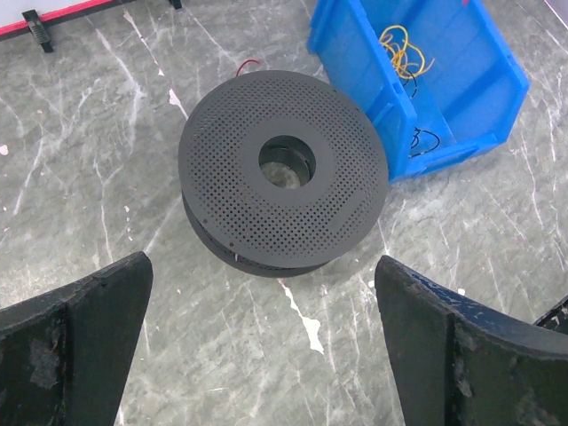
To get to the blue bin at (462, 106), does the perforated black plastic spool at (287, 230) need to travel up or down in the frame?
up
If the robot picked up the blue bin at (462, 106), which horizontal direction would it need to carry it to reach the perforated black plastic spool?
left
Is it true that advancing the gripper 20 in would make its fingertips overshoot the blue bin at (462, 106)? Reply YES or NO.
YES
